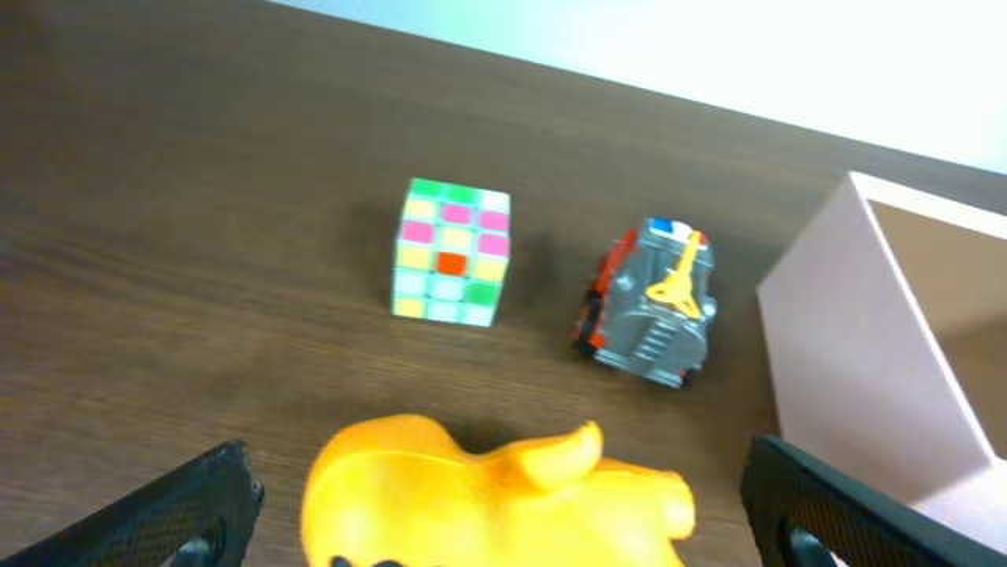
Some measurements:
Input: To make the cube at (452, 241) as far from the camera as the smooth yellow plastic animal toy, which way would the cube at (452, 241) need to move, away from the camera or toward the camera?
1: toward the camera
2: away from the camera
Output: 1
Input: Rotate this image 180 degrees: would the cube at (452, 241) then appear higher than the smooth yellow plastic animal toy?
1: no
2: yes
Output: 1
